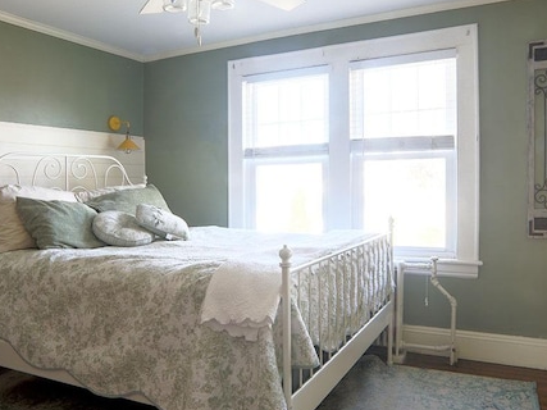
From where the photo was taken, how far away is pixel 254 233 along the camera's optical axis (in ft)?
10.5

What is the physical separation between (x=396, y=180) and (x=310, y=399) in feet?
6.23

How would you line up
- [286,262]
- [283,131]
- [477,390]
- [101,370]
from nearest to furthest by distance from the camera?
[286,262] < [101,370] < [477,390] < [283,131]

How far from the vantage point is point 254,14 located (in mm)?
3249

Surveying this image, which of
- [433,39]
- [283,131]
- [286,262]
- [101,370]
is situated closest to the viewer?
[286,262]

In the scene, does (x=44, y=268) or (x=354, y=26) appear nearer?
(x=44, y=268)

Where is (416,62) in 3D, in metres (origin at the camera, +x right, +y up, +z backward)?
(1.00, 1.00, -3.20)

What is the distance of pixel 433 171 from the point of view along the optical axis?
127 inches

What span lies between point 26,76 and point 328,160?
7.56ft

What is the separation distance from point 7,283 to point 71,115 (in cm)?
173

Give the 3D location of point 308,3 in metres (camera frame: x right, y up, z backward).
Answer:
(0.23, 1.35, -3.06)

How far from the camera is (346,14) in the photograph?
10.8ft

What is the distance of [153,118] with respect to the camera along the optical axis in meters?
4.32

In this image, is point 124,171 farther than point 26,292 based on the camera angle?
Yes

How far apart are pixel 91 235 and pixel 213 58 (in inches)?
78.3

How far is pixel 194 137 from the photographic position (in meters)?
4.11

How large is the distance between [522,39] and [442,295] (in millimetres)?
1758

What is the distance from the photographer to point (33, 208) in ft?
8.59

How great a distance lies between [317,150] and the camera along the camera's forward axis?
357cm

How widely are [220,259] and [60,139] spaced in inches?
88.2

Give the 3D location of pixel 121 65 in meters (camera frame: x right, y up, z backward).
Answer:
(-1.36, 1.25, -4.12)

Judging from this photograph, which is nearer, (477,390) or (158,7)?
(158,7)

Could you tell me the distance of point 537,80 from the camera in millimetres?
2870
